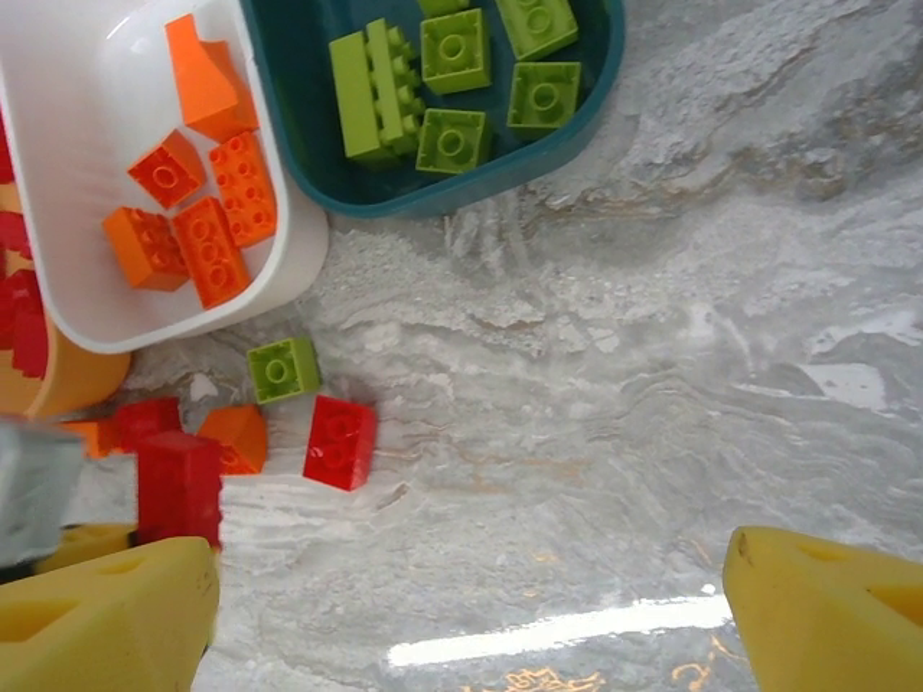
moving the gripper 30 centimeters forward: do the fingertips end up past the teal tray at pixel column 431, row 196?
Yes.
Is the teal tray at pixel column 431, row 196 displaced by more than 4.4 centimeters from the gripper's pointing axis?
No.
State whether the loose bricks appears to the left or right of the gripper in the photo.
Left.
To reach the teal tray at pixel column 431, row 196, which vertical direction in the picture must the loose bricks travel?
Up.
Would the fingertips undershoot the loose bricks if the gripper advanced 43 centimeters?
No.
